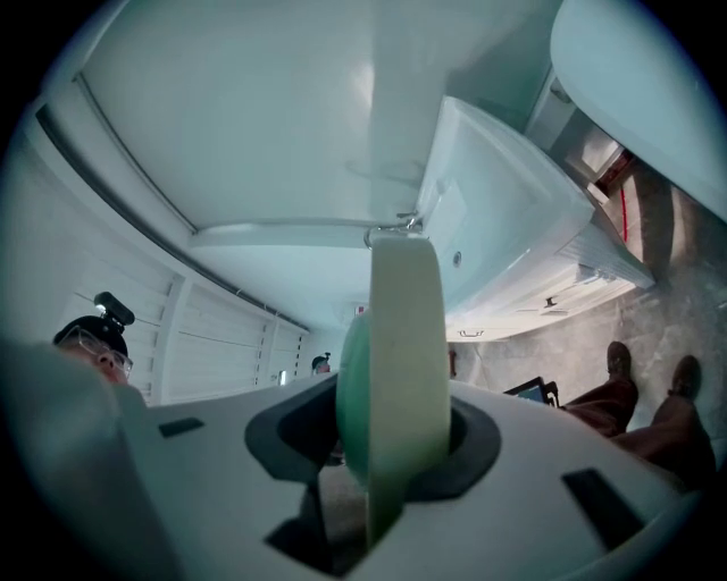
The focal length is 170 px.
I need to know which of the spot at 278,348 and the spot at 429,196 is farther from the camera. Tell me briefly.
That would be the spot at 278,348.
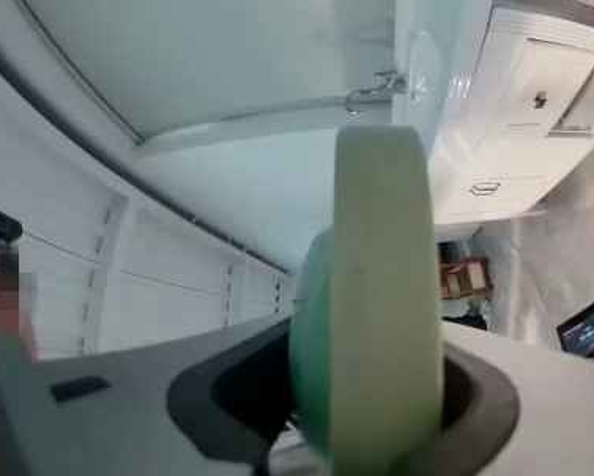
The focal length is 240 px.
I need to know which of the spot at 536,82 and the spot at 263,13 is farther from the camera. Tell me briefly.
That would be the spot at 263,13.
